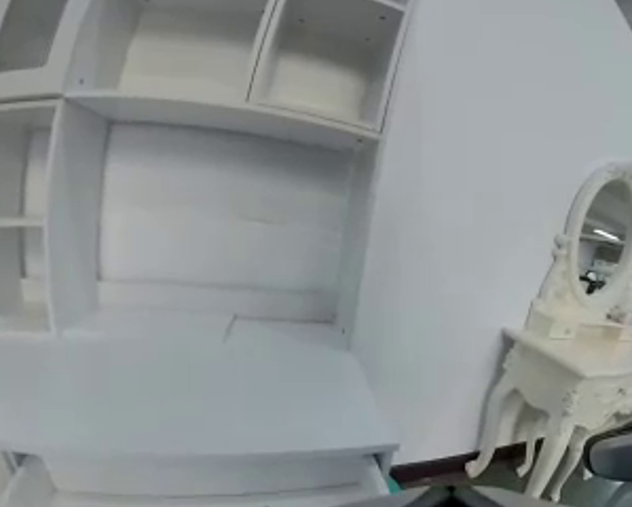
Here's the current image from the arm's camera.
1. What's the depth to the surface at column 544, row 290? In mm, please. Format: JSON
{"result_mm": 1105}
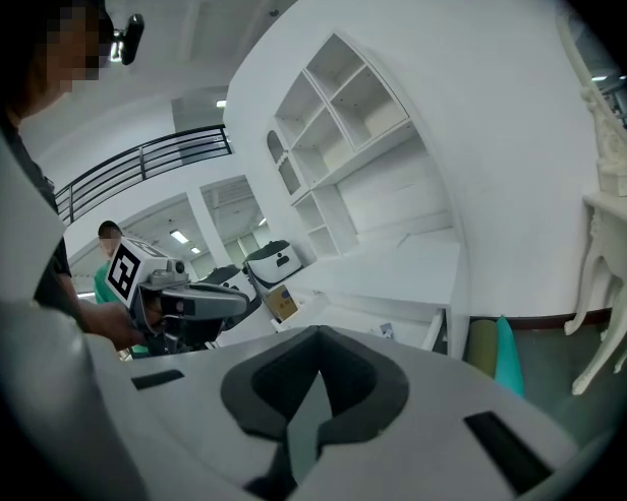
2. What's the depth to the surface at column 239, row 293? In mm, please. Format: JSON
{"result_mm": 190}
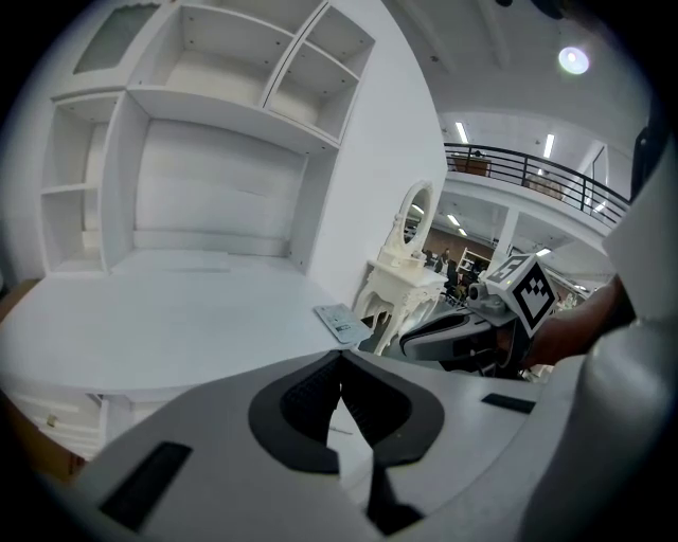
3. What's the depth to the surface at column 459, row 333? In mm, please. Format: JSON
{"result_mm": 144}
